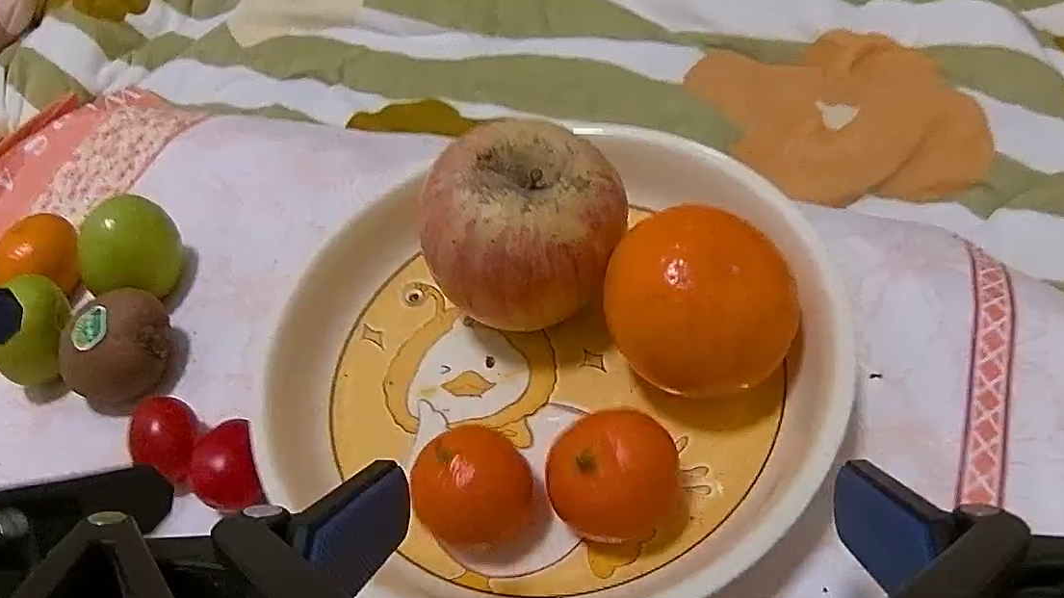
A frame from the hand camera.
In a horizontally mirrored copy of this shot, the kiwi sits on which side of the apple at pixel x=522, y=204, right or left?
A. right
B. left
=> A
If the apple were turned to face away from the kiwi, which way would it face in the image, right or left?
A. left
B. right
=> B
